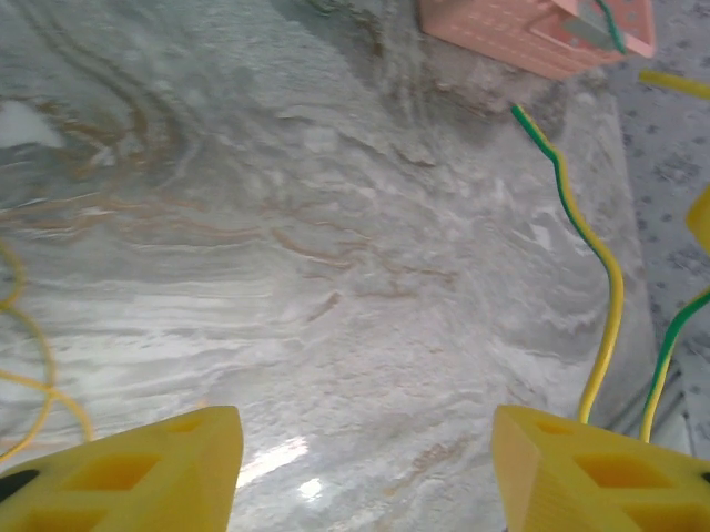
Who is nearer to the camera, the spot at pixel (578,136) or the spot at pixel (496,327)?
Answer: the spot at pixel (496,327)
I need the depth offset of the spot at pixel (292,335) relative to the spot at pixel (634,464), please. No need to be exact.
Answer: 15 cm
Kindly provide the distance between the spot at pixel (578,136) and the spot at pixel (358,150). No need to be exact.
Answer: 30 cm
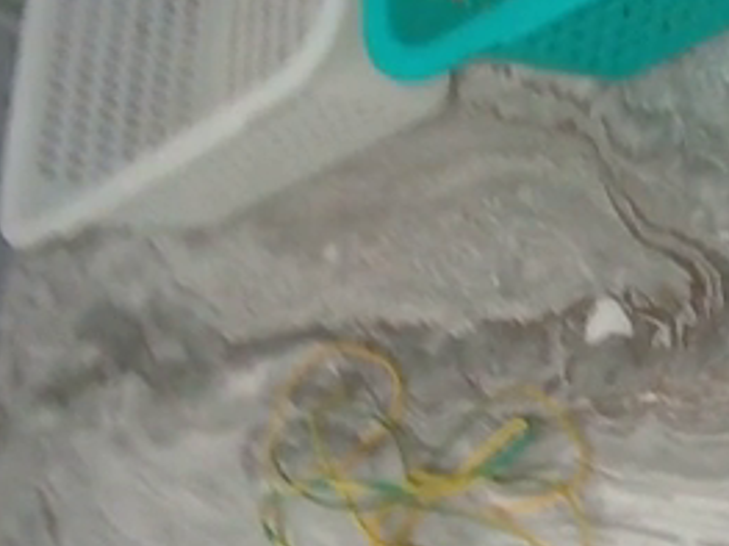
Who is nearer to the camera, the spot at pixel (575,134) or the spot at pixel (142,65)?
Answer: the spot at pixel (575,134)
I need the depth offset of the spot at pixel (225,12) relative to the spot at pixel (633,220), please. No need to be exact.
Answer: 27 cm
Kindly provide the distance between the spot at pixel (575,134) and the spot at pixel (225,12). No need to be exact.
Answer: 31 cm
